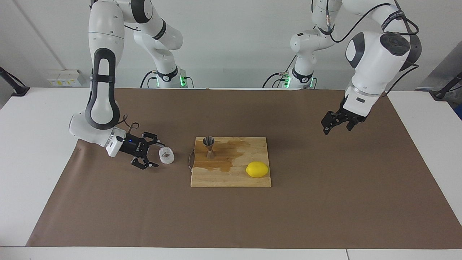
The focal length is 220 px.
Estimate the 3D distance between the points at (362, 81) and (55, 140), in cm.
125.8
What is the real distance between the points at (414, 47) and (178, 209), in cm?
90.2
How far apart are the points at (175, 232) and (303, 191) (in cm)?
52.0
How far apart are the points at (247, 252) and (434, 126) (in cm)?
112.0
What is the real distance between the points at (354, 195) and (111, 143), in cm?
96.0
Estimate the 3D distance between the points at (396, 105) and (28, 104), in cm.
194.7
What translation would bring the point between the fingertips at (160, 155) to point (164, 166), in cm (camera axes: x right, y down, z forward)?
1.0, 4.7, 1.7
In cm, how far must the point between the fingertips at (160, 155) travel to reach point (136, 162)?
11.1
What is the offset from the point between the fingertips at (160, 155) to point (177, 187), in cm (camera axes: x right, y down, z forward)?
8.3, 12.3, -4.2
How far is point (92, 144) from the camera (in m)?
1.02
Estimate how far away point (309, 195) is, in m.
0.89
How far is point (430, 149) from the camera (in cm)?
103.4
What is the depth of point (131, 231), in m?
0.81
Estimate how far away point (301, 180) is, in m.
0.93
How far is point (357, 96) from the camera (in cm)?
60.3
